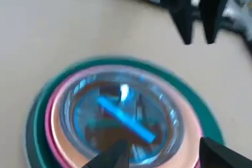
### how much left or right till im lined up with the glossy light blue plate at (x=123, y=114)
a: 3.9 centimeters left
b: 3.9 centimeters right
a

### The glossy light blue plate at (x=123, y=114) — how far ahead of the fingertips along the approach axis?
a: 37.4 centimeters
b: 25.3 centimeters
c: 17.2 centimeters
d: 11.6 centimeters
c

